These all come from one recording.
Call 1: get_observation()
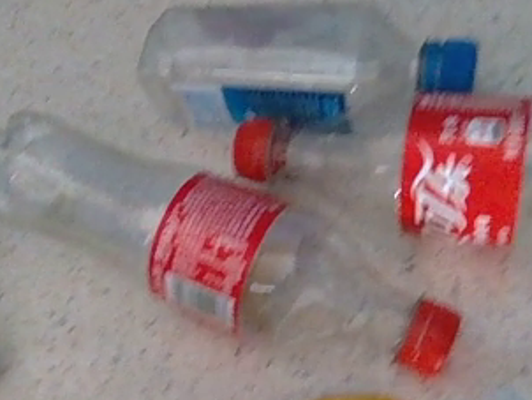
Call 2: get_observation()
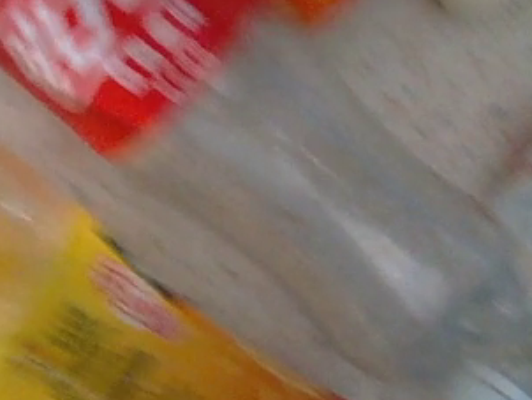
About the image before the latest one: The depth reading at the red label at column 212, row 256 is 28.5 cm.
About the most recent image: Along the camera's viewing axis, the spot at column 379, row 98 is 24.0 cm out.
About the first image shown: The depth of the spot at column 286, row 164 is 32.5 cm.
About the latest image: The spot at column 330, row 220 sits 18.0 cm from the camera.
